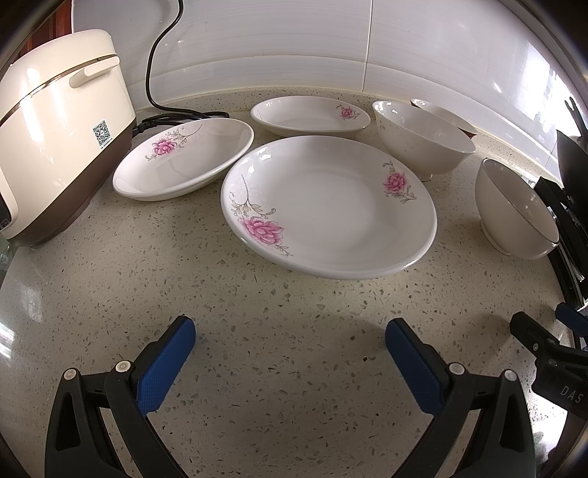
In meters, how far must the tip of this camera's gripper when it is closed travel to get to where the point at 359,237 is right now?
0.065

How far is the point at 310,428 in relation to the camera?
3.31 inches

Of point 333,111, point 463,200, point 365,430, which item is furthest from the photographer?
point 333,111

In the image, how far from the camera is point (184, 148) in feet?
0.723

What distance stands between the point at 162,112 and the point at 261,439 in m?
0.448

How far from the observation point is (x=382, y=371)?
102 mm

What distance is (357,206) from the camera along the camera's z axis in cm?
16.9

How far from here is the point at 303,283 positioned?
13.4cm

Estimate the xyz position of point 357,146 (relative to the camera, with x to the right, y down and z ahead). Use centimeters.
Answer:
(5.9, -9.2, 18.7)

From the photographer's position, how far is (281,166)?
18.3cm

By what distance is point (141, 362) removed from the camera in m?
0.064

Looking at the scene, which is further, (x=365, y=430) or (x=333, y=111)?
(x=333, y=111)

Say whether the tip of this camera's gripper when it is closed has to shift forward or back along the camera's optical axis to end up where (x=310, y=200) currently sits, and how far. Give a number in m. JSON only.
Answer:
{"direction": "forward", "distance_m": 0.042}

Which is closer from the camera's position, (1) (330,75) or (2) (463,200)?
(2) (463,200)

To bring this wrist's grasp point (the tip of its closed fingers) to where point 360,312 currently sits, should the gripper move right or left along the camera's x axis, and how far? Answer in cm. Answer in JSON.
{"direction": "right", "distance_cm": 4.0}

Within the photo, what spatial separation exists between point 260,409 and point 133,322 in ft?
0.302

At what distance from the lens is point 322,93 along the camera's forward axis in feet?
1.031

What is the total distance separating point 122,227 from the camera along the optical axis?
0.159 metres

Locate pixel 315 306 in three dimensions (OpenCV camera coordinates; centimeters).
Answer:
(1.4, 3.3, 12.5)

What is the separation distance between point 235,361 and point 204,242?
84 mm

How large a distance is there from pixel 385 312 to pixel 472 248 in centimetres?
11.6

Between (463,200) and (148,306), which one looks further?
(463,200)

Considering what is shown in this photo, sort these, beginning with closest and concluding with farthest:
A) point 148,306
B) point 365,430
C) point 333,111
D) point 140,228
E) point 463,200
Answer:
point 365,430 < point 148,306 < point 140,228 < point 463,200 < point 333,111

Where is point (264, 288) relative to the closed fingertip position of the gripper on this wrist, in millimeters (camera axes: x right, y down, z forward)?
(-16, -11, 1)

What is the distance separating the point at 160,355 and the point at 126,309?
0.072 metres

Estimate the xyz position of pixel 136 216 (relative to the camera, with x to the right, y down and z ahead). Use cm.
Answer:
(-13.8, -2.8, 16.8)

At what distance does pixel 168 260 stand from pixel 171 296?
29 mm
